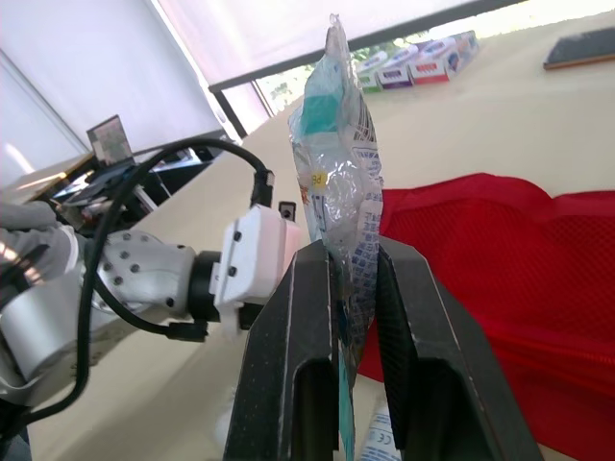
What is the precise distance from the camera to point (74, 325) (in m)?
0.227

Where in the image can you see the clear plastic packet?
[338, 173]

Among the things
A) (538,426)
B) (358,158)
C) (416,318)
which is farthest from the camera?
(538,426)

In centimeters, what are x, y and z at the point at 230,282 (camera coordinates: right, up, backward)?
(-4.4, -2.8, -21.2)

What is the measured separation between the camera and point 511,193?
280 millimetres

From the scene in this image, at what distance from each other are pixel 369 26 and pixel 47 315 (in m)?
0.837

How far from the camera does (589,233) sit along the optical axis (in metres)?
0.226

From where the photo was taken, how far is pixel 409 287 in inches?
2.67

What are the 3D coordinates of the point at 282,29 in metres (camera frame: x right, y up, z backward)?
(-0.067, 0.537, -0.980)

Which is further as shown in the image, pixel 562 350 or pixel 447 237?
pixel 447 237

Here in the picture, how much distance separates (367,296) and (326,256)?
12 millimetres

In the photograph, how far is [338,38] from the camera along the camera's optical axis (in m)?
0.083

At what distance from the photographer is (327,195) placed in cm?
8.2

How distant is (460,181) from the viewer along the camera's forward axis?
0.320m

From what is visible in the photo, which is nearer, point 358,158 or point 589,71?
point 358,158

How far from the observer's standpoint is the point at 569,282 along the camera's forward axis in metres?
0.211

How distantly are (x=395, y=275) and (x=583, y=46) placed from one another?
494 mm
